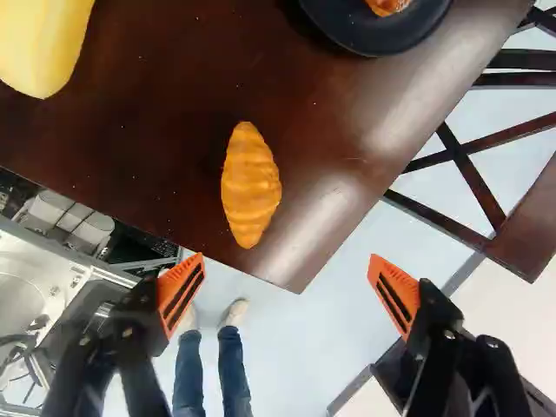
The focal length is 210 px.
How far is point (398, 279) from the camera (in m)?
0.14
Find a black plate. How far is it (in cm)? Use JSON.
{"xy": [353, 33], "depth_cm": 21.8}
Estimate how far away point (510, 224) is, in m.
0.38
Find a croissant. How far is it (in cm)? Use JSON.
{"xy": [251, 185], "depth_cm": 21.1}
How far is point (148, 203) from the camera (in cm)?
22.4
